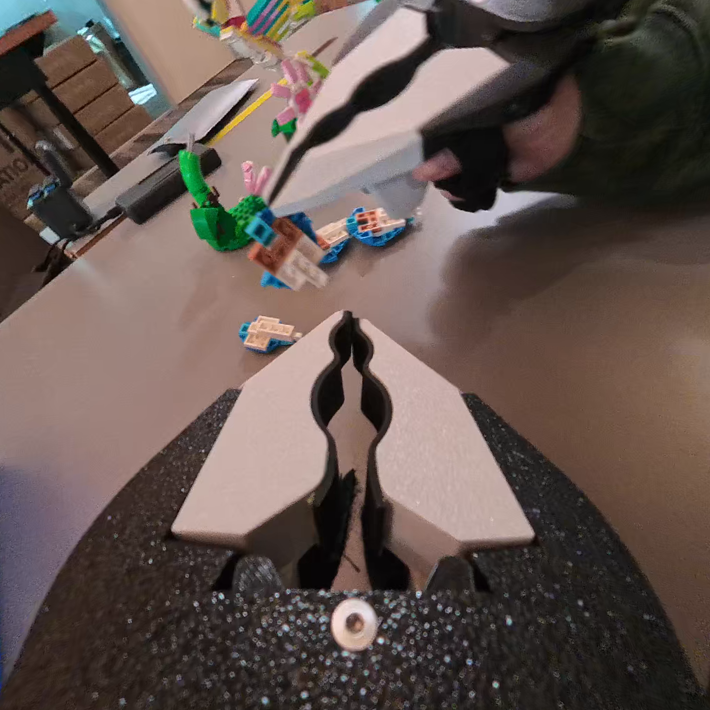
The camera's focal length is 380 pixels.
If you stretched a string from the surface at (x=111, y=384) straight to the surface at (x=115, y=154), how long would it be, in m? Number only.
Answer:
4.060
If you stretched a string from the surface at (x=571, y=274) straight to the surface at (x=504, y=338), how long would it be, in m? Number only.
Answer:
0.054
If you stretched a string from the surface at (x=606, y=78) straight to the surface at (x=623, y=342), how long would it be, in m? Number only.
Answer:
0.122
Distance of the surface at (x=115, y=154) from the lens, in m? Number only.
Answer:
3.373
The surface at (x=623, y=342) — depth, in m? Number only.
Answer:
0.177
When you look at this photo, can you tell me which of the two, the surface at (x=111, y=384) or the surface at (x=563, y=400), is positioned farther away from the camera that took it?
Answer:
surface at (x=111, y=384)
